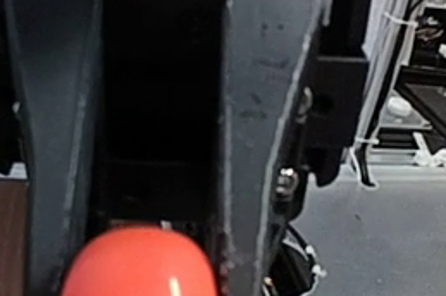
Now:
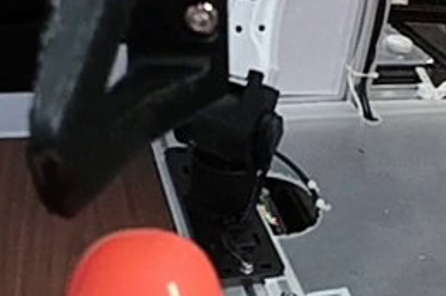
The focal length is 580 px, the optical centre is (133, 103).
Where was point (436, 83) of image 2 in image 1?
[432, 150]
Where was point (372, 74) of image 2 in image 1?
[373, 140]
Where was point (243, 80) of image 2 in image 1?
hidden
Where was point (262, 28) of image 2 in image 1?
hidden
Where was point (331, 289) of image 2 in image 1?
out of view
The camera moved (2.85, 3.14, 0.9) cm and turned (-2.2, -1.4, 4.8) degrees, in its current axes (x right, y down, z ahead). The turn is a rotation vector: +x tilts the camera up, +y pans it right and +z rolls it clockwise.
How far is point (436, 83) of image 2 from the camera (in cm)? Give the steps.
Same point in image 1: (432, 150)
Lens distortion: too large to triangulate
Depth ≈ 80.3 cm
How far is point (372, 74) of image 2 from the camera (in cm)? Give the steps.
Same point in image 1: (373, 140)
Lens distortion: too large to triangulate
Depth ≈ 72.0 cm
